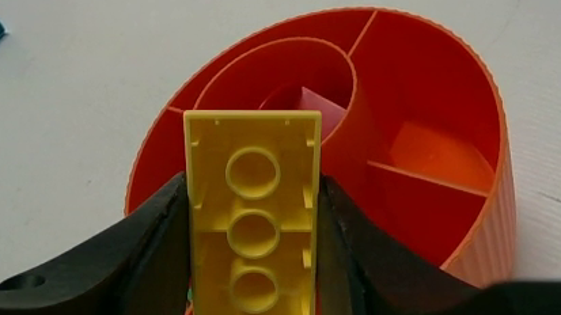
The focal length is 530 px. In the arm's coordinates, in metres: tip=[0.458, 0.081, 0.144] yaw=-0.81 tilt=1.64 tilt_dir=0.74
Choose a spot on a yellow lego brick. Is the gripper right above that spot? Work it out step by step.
Yellow lego brick: at (253, 162)
Spot straight below the gripper: (256, 188)
Offset right in the picture ≈ 0.007 m
Offset up in the picture ≈ -0.007 m, ignoring height (the point only appears above the landing spot because of the viewpoint)
Picture right, in the arm's axes = (cos(yaw), sin(yaw)) = (cos(-0.81), sin(-0.81)) = (0.689, -0.724)
Picture up, in the arm's axes = (-sin(yaw), cos(yaw)) = (0.724, 0.689)
Move = offset right · picture right + offset up · picture up = 0.007 · (0.689, -0.724) + (-0.007) · (0.724, 0.689) = (0.000, -0.010) m
Target = tip + move = (0.458, 0.081) + (0.000, -0.010) = (0.458, 0.071) m
Distance to move = √(0.000² + (-0.010)²) = 0.010 m
Lined up (within 0.02 m)? 0.010 < 0.02, so yes
